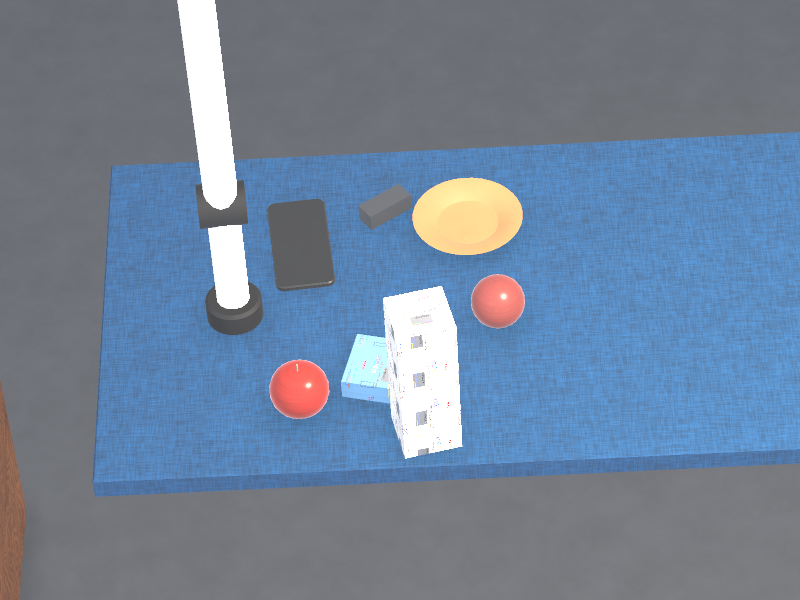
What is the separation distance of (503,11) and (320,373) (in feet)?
5.615

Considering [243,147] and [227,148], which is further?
[243,147]

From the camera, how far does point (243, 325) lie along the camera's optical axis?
3.942m

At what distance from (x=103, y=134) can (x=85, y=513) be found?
81.7 centimetres

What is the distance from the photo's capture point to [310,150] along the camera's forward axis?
5.198 meters

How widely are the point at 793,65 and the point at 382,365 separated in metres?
1.638

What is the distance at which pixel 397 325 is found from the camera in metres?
3.667

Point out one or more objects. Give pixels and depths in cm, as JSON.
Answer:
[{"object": "block", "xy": [385, 206], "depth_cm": 406.9}, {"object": "box", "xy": [367, 370], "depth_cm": 386.5}]

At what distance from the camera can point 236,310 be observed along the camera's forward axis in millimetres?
3937

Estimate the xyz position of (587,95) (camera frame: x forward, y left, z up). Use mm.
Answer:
(5260, -309, 337)

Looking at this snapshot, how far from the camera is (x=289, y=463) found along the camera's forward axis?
380.5cm

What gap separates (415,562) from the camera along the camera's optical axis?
458.6cm

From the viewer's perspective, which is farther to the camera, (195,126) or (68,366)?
(68,366)

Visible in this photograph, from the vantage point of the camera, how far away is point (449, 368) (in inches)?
145.99

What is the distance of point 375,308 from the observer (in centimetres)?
397.7

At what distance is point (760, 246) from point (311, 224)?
571mm

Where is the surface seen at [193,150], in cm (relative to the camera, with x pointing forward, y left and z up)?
(521.1, 33.8, 24.4)

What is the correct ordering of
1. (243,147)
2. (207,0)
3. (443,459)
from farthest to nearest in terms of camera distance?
1. (243,147)
2. (443,459)
3. (207,0)
